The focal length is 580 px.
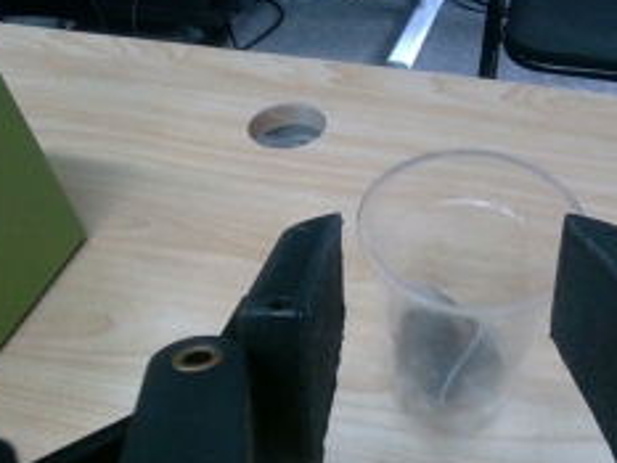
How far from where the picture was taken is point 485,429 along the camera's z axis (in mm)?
218

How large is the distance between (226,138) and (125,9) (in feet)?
4.27

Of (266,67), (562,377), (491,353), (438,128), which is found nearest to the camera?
(491,353)

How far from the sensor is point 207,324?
271 mm

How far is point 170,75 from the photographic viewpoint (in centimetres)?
43.5

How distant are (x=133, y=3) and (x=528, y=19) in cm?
106.4

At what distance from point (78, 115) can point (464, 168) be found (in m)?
0.31

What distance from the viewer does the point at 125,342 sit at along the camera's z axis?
27.0 centimetres

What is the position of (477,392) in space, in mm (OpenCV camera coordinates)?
(58, 56, 191)

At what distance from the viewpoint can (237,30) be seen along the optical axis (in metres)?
1.81

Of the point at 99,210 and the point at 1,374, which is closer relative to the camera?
the point at 1,374

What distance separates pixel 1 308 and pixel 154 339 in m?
0.07

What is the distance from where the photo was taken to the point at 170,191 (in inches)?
13.44

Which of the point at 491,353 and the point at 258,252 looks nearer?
the point at 491,353

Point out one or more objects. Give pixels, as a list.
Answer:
- clear plastic cup (467, 284)

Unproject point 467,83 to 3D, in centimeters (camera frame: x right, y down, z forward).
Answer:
(11.1, -10.4, 39.3)

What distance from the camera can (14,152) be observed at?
26.5 cm

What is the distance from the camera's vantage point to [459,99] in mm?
380
